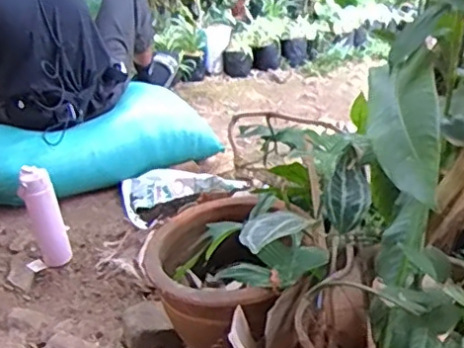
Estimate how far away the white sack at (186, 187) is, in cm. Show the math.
Endpoints: (134, 226), (245, 182)
Physical span ≈ 34.4 cm
Span in pixels = √((245 − 134)² + (226 − 182)²) = 119 px
Focal length ≈ 600 px
Distance = focal length × physical span ÷ span in pixels = 600 × 34.4 ÷ 119 = 173.4 cm
